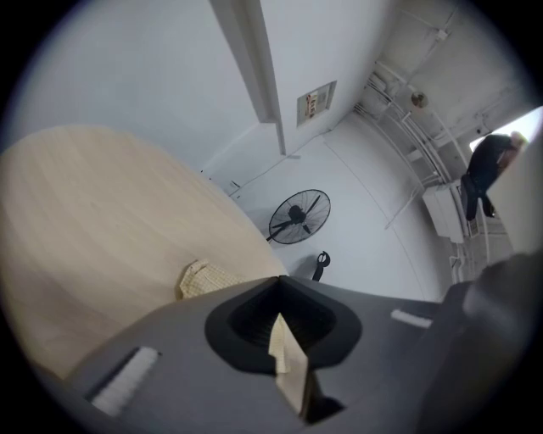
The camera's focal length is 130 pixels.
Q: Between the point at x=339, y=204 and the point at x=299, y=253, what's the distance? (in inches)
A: 34
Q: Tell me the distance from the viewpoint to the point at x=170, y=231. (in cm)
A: 22
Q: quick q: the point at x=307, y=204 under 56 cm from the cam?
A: No
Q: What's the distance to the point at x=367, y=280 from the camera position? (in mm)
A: 1525
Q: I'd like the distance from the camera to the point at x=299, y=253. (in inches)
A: 66
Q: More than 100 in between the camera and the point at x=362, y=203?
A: No
